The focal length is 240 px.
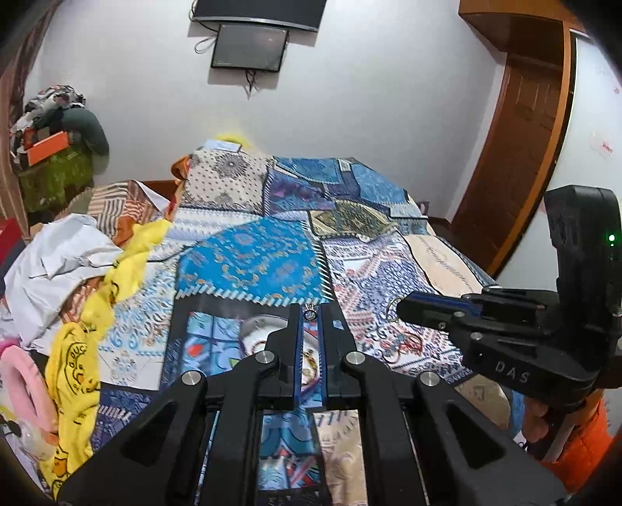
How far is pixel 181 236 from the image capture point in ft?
1.58

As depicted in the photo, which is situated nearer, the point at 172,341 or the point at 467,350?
the point at 467,350

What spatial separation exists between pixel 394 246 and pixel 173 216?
51.1 cm

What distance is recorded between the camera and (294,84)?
1.19 m

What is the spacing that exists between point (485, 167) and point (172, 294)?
7.792 ft

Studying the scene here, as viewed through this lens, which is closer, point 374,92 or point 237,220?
point 237,220

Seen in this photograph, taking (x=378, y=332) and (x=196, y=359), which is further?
(x=378, y=332)

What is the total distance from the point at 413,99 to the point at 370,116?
15.44 inches

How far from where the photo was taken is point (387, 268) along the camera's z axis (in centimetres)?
35.0

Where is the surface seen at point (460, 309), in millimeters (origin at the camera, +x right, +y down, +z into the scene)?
(97, 38, 131)

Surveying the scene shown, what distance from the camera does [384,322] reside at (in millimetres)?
260

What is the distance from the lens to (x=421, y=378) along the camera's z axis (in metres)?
0.07

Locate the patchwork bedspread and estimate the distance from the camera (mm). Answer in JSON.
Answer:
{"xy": [253, 269], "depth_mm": 344}

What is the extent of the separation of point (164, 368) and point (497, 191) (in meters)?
2.26

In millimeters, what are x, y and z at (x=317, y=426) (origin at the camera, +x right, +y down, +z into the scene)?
(5, 161, 177)

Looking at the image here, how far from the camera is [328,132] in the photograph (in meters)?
1.44

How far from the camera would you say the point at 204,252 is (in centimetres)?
31.9

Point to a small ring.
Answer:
[310, 313]

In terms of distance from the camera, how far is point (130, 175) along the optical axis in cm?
120.4
